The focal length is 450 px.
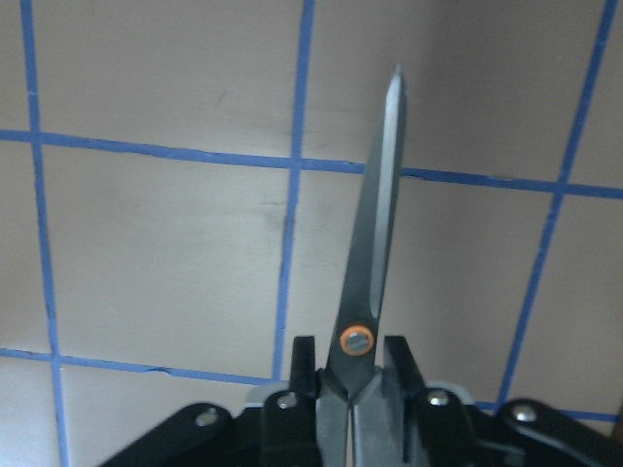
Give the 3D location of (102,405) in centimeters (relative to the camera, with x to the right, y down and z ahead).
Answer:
(-23.6, 19.2, 49.8)

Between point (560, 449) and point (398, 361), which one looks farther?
point (398, 361)

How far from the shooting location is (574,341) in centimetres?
44.6

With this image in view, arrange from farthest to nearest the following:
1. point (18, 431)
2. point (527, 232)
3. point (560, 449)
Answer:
point (18, 431) → point (527, 232) → point (560, 449)

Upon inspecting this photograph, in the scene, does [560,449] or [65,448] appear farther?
[65,448]

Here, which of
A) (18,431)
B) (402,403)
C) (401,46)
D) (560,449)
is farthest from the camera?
(18,431)

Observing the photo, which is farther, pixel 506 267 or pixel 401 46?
pixel 506 267

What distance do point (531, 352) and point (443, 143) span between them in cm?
23.1

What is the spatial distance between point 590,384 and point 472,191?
0.24 metres

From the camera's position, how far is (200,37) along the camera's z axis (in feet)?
1.27

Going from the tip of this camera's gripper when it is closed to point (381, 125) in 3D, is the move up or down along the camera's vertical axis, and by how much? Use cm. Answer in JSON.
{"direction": "up", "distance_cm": 8.9}

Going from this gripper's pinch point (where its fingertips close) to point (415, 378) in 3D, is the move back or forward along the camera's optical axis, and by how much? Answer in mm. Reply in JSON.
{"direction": "back", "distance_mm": 32}

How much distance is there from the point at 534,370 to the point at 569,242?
13.7 cm

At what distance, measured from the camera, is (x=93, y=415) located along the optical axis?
50.2 cm

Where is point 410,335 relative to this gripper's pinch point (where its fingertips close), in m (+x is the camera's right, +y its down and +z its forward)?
(0.083, 0.045, 0.293)

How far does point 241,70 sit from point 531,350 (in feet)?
1.27

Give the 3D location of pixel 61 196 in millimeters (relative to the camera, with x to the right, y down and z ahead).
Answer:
(-244, -35, 433)

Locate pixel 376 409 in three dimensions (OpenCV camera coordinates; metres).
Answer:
(0.020, 0.059, 0.149)

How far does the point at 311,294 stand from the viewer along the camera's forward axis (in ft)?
1.47

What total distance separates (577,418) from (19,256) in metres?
0.60

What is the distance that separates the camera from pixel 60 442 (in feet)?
1.69

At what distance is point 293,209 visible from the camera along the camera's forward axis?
0.42m

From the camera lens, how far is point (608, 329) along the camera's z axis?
441 millimetres

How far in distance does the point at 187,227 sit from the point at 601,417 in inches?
18.49

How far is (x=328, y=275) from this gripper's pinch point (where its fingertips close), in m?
0.28

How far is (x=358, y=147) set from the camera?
40.5 centimetres

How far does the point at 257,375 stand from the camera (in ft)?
1.56
